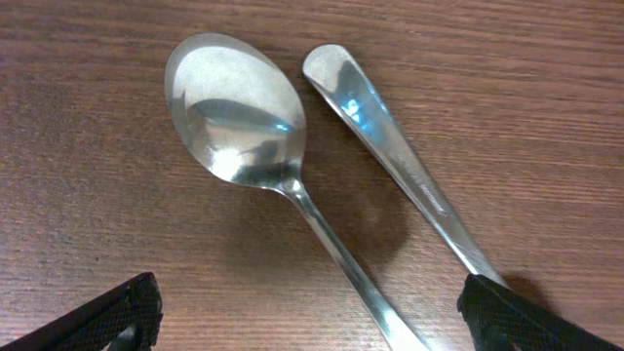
Please compute the straight-line distance between the spot at pixel (202, 283) and the spot at pixel (407, 226). In cm, please. Answer: 8.0 centimetres.
Does the spot at pixel (448, 78) lie beyond 24 centimetres of the camera? Yes or no? Answer: No.
How far does the spot at pixel (407, 226) lie from the point of view of this shot, in cm? Answer: 12.2 centimetres.
The spot at pixel (202, 283) — depth, in cm? Answer: 11.5 centimetres.
Find out if the spot at pixel (468, 192) is farther than 24 centimetres from the camera
Yes or no? Answer: No.
